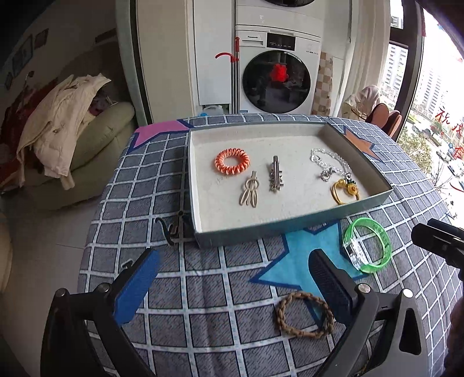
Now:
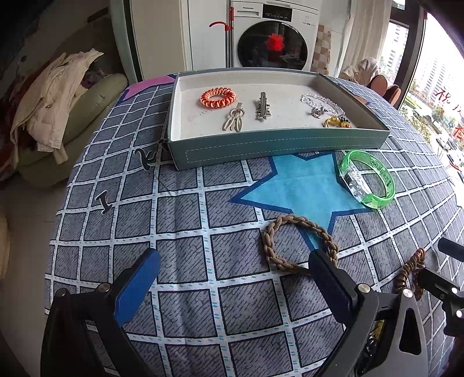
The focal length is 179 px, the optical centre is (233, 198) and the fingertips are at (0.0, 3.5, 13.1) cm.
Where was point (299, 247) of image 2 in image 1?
[304, 316]
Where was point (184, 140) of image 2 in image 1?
[208, 232]
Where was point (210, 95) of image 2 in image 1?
[224, 157]
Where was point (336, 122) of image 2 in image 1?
[343, 185]
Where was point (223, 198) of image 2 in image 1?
[244, 279]
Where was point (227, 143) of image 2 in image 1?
[246, 231]
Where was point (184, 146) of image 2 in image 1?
[209, 235]
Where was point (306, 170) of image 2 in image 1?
[314, 245]
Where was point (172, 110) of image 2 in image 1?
[190, 184]
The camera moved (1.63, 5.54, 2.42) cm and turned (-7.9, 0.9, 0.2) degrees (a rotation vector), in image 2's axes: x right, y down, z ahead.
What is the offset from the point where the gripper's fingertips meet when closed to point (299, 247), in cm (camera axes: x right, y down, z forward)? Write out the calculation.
Same point in image 1: (304, 316)
Lens distortion: too large to triangulate
Depth by eye ≈ 12.5 cm
Right of the camera ≈ 5.0 cm
Down from the camera ≈ 3.7 cm
From the fingertips = (right, down, depth) - fingertips = (5.0, 3.7, 12.5) - (0.0, 3.5, 13.1) = (5.0, 0.2, -0.6) cm
Between the fingers? maybe
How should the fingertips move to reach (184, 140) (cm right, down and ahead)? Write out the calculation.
Same point in image 1: (208, 232)
Lens distortion: small
With the camera's turn undone = (208, 232) rotated by (7.9, -0.9, -0.2) degrees = (206, 207)
Disparity in y = 207 - 140 = 67 px
Pixels from centre = 207 - 198 = 9 px
Depth = (focal length × move down - pixels from centre × move ahead) / disparity = (179 × 5.54 - 9 × 2.42) / 67 = (991.66 - 21.78) / 67 = 969.88 / 67 = 14.5 cm
Right of the camera ≈ -4.3 cm
Down from the camera ≈ -5.0 cm
From the fingertips = (right, down, depth) - fingertips = (-4.3, -5.0, 14.5) - (0.0, 3.5, 13.1) = (-4.3, -8.5, 1.4) cm
Between the fingers? no
